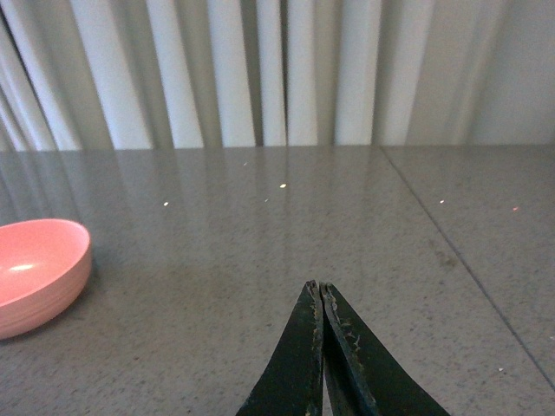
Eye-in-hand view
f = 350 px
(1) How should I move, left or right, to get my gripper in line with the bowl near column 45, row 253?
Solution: The bowl near column 45, row 253 lies to the gripper's left.
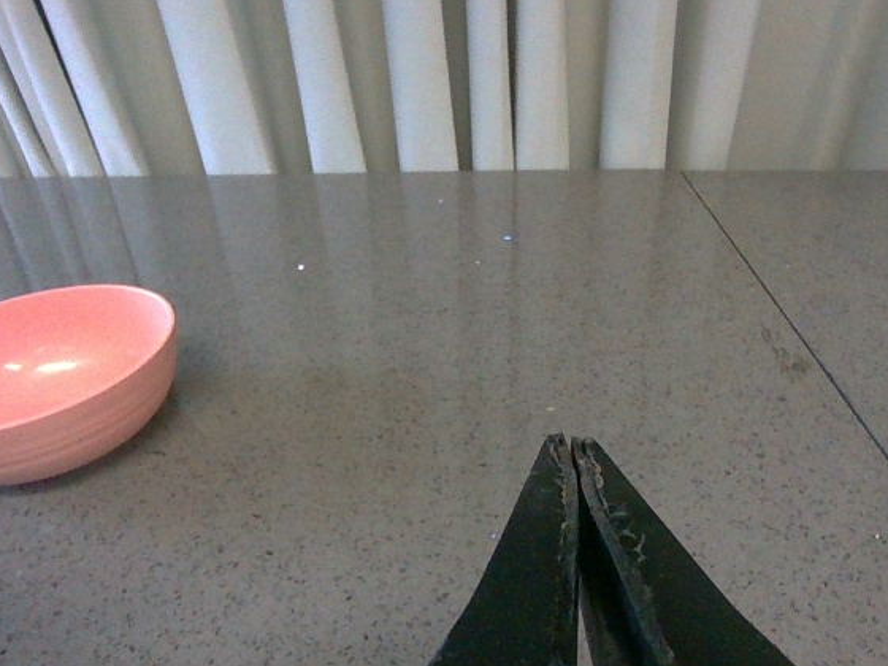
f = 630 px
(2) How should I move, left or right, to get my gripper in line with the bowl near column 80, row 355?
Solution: The bowl near column 80, row 355 lies to the gripper's left.
